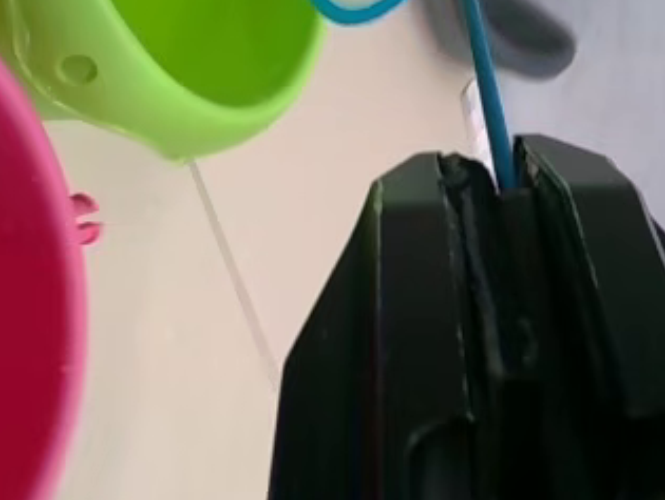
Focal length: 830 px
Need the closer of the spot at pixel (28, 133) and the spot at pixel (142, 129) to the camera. the spot at pixel (28, 133)
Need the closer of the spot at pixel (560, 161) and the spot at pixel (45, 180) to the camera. the spot at pixel (560, 161)
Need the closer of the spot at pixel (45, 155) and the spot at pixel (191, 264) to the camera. the spot at pixel (45, 155)
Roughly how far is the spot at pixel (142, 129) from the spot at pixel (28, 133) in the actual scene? approximately 0.032 m
